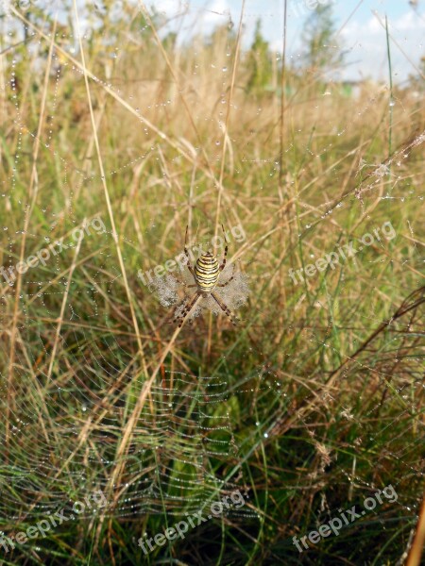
A string stretched from the wasp spider at [205, 283] to pixel [201, 60] would measure 5.8 inches.
Comparing pixel [201, 60] and the wasp spider at [205, 283], the smaller distance from the camera belongs to the wasp spider at [205, 283].
From where the picture was taken, pixel [47, 329] is about 12.6 inches away.
The camera depth at pixel [101, 481] is 11.9 inches.
Along the camera's viewing axis, pixel [369, 441] is 11.4 inches out.
A string stretched from pixel [101, 481] to pixel [47, 329] would measure 2.6 inches.
